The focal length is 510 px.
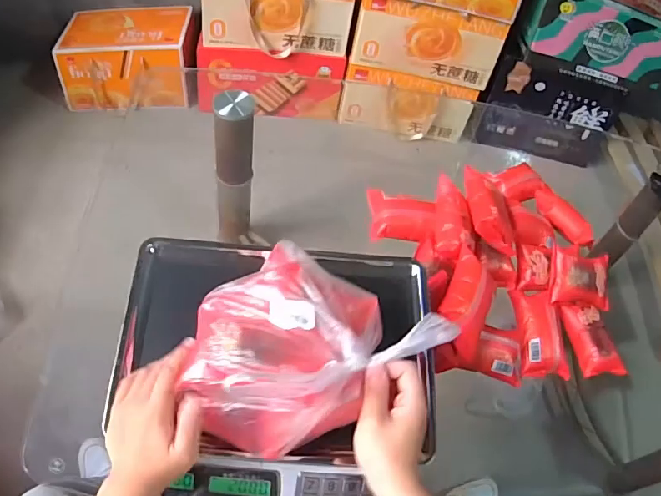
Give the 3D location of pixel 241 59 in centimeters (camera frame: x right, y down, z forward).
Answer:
(-23.5, -52.9, 135.6)

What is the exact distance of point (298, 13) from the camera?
1.25m

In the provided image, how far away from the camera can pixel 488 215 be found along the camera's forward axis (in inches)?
27.14

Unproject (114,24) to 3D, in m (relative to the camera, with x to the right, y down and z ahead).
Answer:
(-0.625, -0.688, 1.348)

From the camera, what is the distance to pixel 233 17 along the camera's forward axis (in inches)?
49.14

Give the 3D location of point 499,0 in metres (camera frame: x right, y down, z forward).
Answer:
(0.459, -0.625, 1.164)

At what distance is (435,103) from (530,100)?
1.028 ft

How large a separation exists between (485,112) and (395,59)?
1.156 ft

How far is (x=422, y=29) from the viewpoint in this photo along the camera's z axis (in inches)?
49.77

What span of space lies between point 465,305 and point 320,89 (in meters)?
1.01

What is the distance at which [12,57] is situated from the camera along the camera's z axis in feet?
4.84

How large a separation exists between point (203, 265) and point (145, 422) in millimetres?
216

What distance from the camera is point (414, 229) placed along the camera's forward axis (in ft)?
2.43

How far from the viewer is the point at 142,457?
0.40 meters

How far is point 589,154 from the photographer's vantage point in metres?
1.79

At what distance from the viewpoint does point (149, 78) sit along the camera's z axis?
4.569ft
